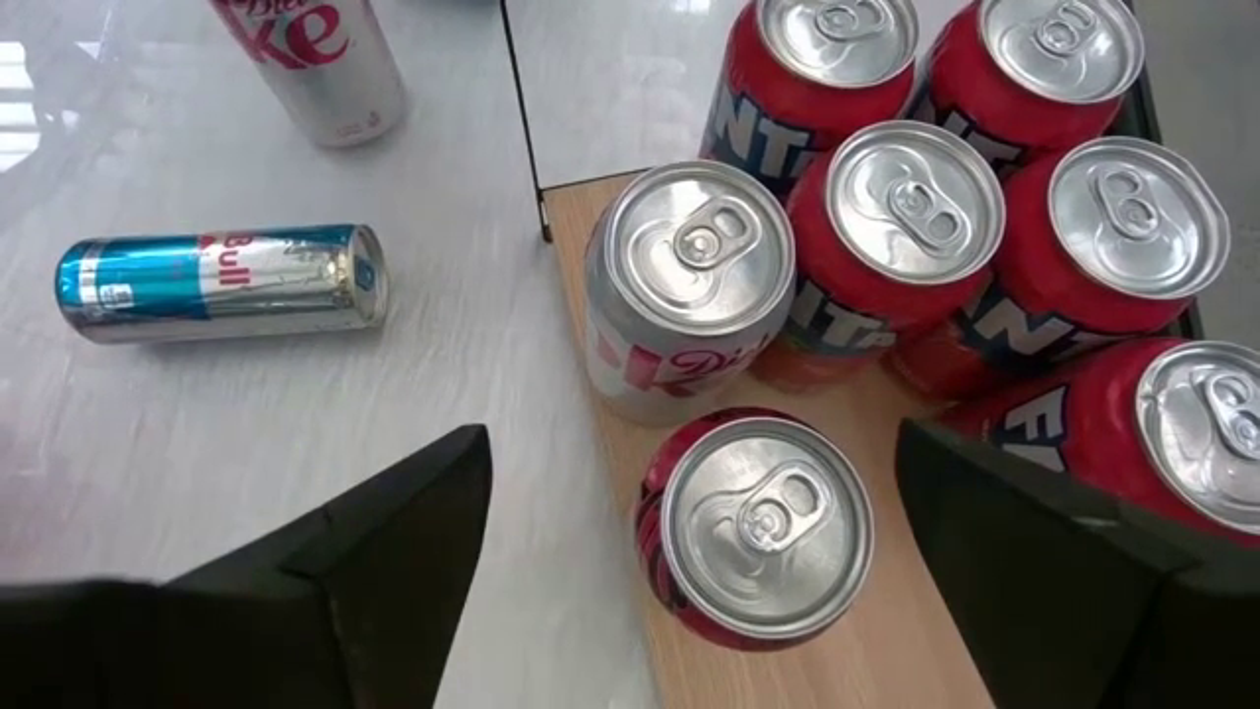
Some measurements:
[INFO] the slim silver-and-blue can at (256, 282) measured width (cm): 5.0
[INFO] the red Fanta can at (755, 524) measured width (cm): 6.0
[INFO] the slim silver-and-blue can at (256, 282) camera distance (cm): 29.5
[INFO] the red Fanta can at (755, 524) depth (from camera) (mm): 159
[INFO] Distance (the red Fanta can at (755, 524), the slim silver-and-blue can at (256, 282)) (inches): 10.1
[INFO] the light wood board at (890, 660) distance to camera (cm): 26.6
